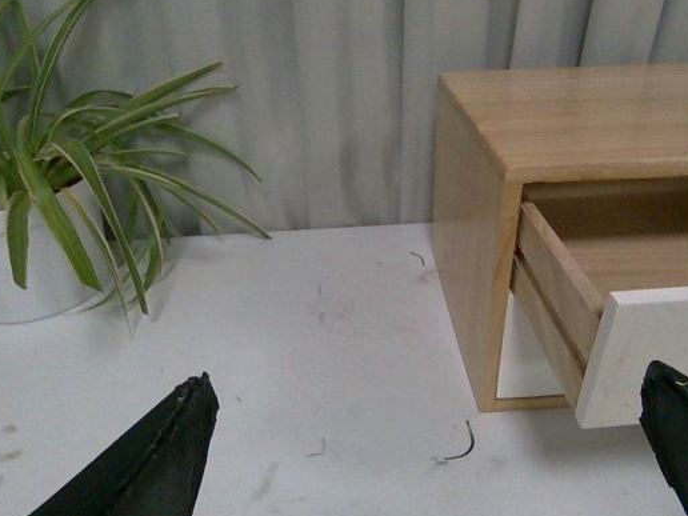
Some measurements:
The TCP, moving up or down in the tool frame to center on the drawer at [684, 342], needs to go 8 cm down.
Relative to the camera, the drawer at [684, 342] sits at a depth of 23 cm.
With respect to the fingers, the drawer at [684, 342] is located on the right.
